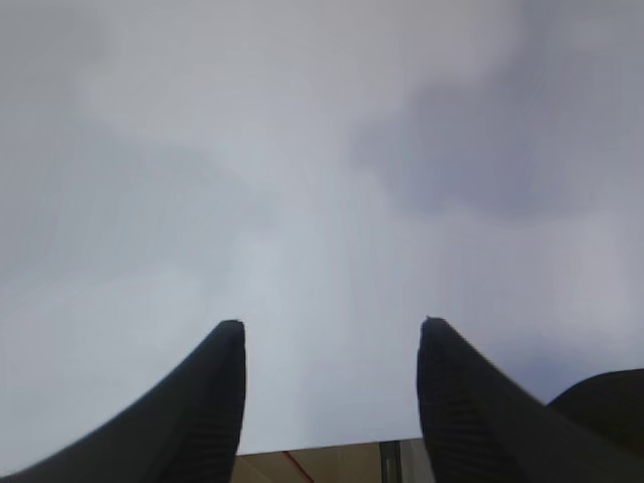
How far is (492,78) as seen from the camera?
243mm

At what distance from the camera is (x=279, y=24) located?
24.7cm

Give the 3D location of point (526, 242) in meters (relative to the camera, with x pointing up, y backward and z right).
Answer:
(-0.008, -0.247, 0.101)

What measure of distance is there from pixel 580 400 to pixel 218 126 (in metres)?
0.228

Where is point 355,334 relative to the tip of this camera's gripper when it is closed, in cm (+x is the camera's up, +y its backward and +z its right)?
(-2.5, -13.4, 1.5)

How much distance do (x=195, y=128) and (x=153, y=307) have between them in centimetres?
9.5

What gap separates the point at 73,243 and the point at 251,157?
0.103m

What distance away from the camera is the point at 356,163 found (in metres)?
0.249

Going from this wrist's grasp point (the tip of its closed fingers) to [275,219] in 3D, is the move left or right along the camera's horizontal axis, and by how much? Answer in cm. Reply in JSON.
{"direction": "left", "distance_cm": 2.6}

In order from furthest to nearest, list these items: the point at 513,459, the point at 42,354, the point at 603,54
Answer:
the point at 42,354
the point at 603,54
the point at 513,459

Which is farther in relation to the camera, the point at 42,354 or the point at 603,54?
the point at 42,354

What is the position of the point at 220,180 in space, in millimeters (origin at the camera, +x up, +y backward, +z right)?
(23, -253, -52)

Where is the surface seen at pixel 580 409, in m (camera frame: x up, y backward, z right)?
(-0.092, -0.251, 0.129)

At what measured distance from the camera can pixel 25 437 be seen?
0.269 metres

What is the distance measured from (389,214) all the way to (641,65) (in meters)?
0.139

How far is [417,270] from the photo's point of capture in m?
0.251

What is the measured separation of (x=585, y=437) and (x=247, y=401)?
21.2 centimetres

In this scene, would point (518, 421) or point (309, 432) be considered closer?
point (518, 421)

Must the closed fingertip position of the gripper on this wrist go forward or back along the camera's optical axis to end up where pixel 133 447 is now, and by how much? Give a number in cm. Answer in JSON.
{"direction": "back", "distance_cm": 5.2}

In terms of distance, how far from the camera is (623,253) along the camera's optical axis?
0.803 ft

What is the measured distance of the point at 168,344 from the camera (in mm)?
260

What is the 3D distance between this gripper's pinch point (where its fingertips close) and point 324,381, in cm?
14.6

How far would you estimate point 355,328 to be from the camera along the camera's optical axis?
25.4cm

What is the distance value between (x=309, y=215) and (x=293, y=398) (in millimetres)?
96

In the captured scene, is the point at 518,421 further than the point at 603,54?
No

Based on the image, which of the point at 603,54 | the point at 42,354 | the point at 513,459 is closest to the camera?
the point at 513,459

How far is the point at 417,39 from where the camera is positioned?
244 mm
